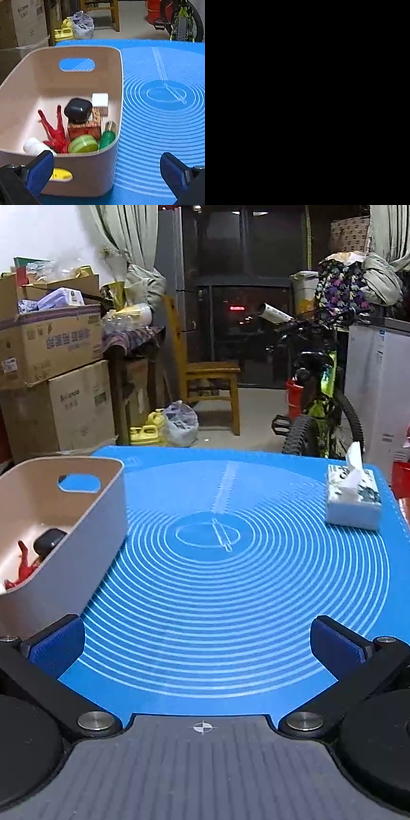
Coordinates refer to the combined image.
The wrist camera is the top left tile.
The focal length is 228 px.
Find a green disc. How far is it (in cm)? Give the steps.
Pixel: (84, 145)
Edges: (69, 145), (97, 142)
Span in pixels = √((97 - 69)² + (145 - 142)²) = 28 px
Actual span ≈ 4.3 cm
Depth = focal length × actual span / span in pixels = 228 × 4.3 / 28 = 35.0 cm
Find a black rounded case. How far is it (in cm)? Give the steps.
Pixel: (79, 110)
Edges: (63, 111), (92, 110)
Span in pixels = √((92 - 63)² + (111 - 110)²) = 29 px
Actual span ≈ 4.9 cm
Depth = focal length × actual span / span in pixels = 228 × 4.9 / 29 = 38.5 cm
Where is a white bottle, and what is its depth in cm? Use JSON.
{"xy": [33, 146], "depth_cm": 35.4}
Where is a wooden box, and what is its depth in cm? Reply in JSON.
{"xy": [85, 129], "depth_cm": 38.2}
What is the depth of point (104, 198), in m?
0.317
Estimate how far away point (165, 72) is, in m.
0.605
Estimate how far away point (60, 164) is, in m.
0.250
